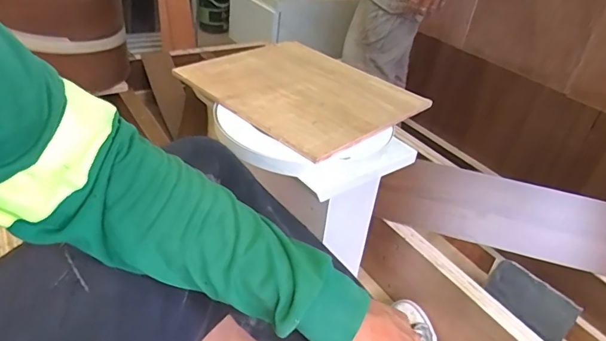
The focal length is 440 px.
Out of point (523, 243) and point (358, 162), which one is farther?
point (523, 243)

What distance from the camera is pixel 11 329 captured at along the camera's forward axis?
36.1 centimetres

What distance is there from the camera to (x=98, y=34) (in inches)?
40.36

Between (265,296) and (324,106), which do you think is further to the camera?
(324,106)

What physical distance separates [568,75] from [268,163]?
3.221ft

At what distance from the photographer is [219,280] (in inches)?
14.27

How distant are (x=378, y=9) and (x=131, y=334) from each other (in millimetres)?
1017

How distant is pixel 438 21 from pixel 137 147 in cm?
119.4

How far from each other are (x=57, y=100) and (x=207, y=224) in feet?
0.471

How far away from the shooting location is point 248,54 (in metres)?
0.799

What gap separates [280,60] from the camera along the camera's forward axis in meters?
0.803

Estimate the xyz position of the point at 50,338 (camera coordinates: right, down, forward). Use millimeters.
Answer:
(-200, 133, 345)

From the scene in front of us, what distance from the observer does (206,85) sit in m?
0.685

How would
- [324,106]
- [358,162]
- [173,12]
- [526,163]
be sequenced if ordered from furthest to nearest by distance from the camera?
[173,12]
[526,163]
[324,106]
[358,162]

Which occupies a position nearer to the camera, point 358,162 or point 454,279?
point 358,162

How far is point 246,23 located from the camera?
5.453ft

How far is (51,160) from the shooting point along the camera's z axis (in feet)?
1.004

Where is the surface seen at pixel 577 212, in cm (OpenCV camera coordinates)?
(44.9, 6.8, 71.2)

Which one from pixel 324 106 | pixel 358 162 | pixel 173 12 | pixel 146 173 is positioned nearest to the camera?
pixel 146 173

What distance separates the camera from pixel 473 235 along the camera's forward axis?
761 mm

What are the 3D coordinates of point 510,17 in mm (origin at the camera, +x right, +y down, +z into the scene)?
(584, -429, 1225)

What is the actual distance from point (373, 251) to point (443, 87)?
830 mm

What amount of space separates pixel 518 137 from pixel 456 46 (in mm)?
328
